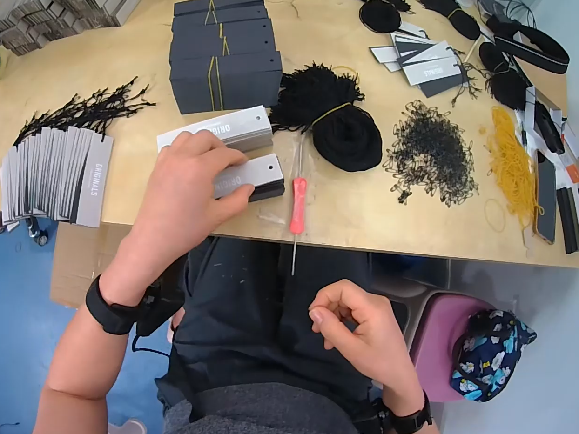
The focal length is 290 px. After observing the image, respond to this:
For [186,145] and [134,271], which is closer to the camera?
[134,271]

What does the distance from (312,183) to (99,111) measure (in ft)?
1.05

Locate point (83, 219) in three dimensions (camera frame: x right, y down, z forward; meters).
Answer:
(-0.250, -0.001, 0.286)

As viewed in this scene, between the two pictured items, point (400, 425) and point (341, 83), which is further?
point (341, 83)

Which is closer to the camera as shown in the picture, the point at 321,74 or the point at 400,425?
the point at 400,425

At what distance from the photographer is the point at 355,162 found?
31.9cm

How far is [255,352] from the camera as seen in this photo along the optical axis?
40.5 cm

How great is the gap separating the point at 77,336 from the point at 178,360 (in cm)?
23.8

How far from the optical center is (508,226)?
35.7cm

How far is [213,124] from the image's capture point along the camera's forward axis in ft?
0.96

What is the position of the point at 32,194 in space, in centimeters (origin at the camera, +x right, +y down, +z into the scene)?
(-34.9, -3.9, 27.4)

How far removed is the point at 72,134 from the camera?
29.5cm

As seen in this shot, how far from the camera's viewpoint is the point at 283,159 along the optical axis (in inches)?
13.31

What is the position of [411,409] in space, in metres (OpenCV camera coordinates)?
(0.147, 0.210, 0.248)

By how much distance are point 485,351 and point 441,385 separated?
0.19 metres

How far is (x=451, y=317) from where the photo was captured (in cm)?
60.2

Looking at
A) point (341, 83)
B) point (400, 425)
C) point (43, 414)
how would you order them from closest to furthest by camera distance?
point (43, 414) → point (400, 425) → point (341, 83)

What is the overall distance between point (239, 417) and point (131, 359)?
856 mm

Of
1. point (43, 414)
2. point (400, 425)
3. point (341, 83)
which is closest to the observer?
point (43, 414)

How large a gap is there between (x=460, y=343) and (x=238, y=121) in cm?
68.6

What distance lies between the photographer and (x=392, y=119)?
0.37 metres

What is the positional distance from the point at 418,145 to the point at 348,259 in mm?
201

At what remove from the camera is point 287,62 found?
37.8 cm
